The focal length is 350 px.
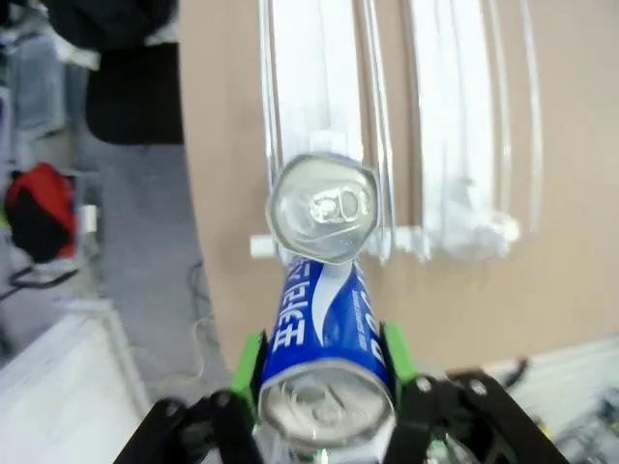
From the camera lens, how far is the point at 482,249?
288 millimetres

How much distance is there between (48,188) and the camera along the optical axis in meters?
0.980

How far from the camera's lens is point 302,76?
26.1 centimetres

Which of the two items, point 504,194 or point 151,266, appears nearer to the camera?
point 504,194

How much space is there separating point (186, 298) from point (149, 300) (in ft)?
0.578

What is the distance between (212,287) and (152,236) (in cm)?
108.8

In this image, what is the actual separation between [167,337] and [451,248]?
1389 millimetres

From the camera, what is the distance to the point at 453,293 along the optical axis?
0.323 meters

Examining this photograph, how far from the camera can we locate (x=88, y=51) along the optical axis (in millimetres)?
579

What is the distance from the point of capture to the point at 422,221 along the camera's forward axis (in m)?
0.294

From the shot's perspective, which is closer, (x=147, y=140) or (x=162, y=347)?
(x=147, y=140)

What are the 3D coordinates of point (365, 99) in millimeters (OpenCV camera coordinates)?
(40, -124, 268)

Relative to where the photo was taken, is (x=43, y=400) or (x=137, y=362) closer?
(x=43, y=400)

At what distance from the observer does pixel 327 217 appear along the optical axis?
0.503ft

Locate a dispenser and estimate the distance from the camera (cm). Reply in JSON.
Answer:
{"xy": [319, 87], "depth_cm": 26.4}

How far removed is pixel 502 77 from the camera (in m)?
0.257

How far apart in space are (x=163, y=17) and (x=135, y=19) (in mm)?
64

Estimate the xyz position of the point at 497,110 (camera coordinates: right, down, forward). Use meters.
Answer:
(0.162, -0.125, 0.267)
